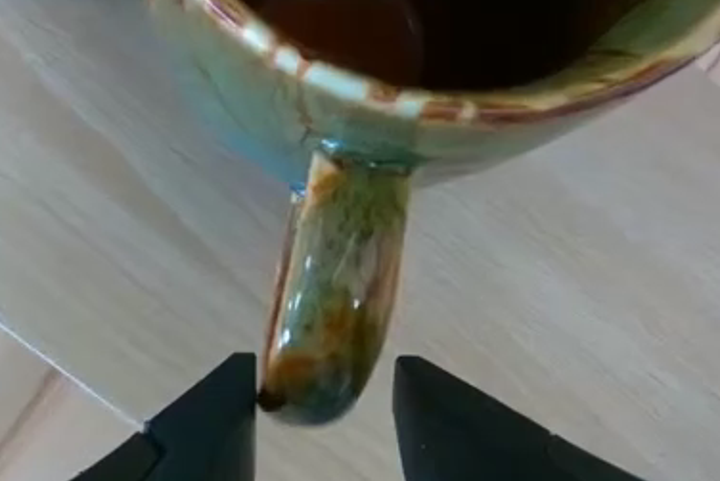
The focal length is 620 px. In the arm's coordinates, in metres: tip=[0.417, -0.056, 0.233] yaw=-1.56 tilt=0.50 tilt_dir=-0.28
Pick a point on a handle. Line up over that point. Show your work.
Handle: at (328, 336)
Going straight down, the gripper lands at: (257, 368)
Gap right in the picture ≈ -0.005 m (measured parallel to the ground, though from here the point appears right of the landing spot)
Gap up in the picture ≈ 0.007 m
Picture right, in the arm's axes = (cos(yaw), sin(yaw)) = (cos(-1.56), sin(-1.56)) = (0.011, -1.000)
Picture up, in the arm's axes = (-sin(yaw), cos(yaw)) = (1.000, 0.011)
Move = gap right × picture right + gap up × picture up = -0.005 × (0.011, -1.000) + 0.007 × (1.000, 0.011) = (0.007, 0.005) m
Target = tip + move = (0.417, -0.056) + (0.007, 0.005) = (0.424, -0.051) m
Length of the move = √(0.007² + 0.005²) = 0.009 m
Lined up already (within 0.02 m)? 0.009 < 0.02, so yes
